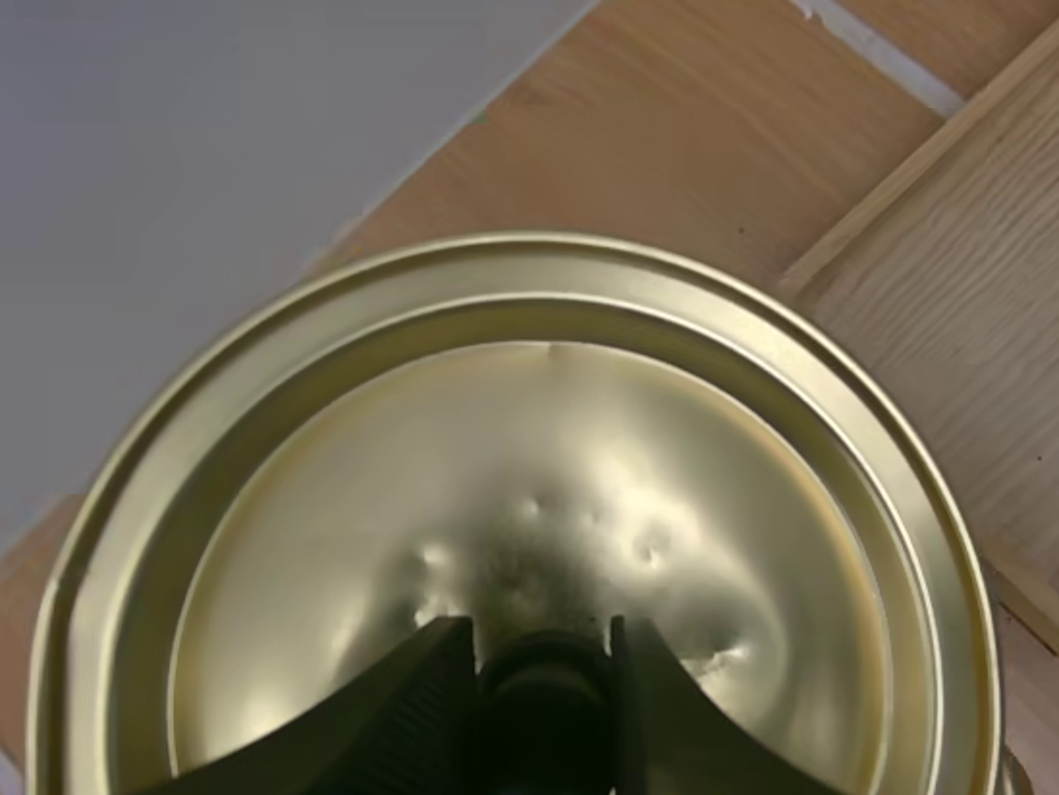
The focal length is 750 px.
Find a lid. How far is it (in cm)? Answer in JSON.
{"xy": [521, 433], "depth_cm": 14.3}
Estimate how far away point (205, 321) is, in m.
0.31
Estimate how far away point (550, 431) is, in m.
0.14
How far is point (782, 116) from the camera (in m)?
0.30
